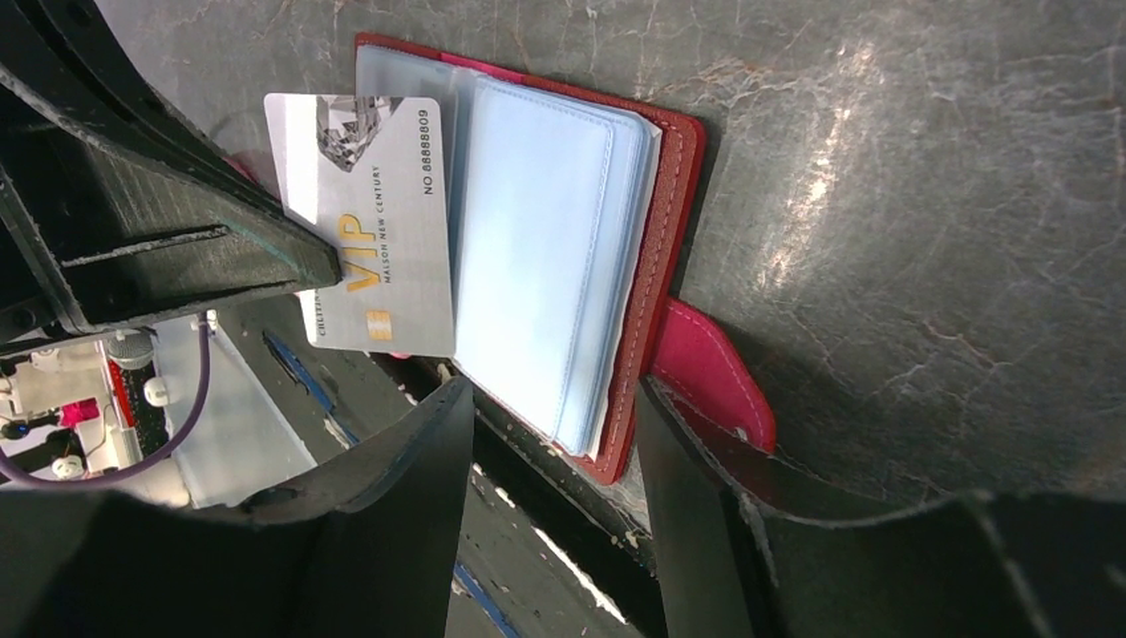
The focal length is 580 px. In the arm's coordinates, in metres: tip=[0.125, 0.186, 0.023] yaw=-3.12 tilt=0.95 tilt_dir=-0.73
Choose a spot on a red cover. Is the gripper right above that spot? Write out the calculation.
Red cover: at (681, 142)
Where the gripper would land: (584, 376)
Offset right in the picture ≈ 0.024 m
Offset up in the picture ≈ 0.060 m
Picture right, in the arm's axes = (cos(yaw), sin(yaw)) = (cos(-3.12), sin(-3.12)) = (-1.000, -0.022)
Picture up, in the arm's axes = (-sin(yaw), cos(yaw)) = (0.022, -1.000)
Move = offset right × picture right + offset up × picture up = 0.024 × (-1.000, -0.022) + 0.060 × (0.022, -1.000) = (-0.023, -0.061) m
Target = tip + move = (0.125, 0.186) + (-0.023, -0.061) = (0.102, 0.125) m
Length of the move = √((-0.023)² + (-0.061)²) = 0.065 m
Lined up (within 0.02 m)? 0.065 ≥ 0.02, so no
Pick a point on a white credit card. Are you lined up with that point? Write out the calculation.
White credit card: at (357, 145)
Where the gripper would land: (584, 376)
Offset right in the picture ≈ -0.072 m
Offset up in the picture ≈ 0.061 m
Picture right, in the arm's axes = (cos(yaw), sin(yaw)) = (cos(-3.12), sin(-3.12)) = (-1.000, -0.022)
Picture up, in the arm's axes = (-sin(yaw), cos(yaw)) = (0.022, -1.000)
Move = offset right × picture right + offset up × picture up = -0.072 × (-1.000, -0.022) + 0.061 × (0.022, -1.000) = (0.073, -0.059) m
Target = tip + move = (0.125, 0.186) + (0.073, -0.059) = (0.198, 0.127) m
Length of the move = √(0.073² + (-0.059)²) = 0.094 m
Lined up (within 0.02 m)? 0.094 ≥ 0.02, so no
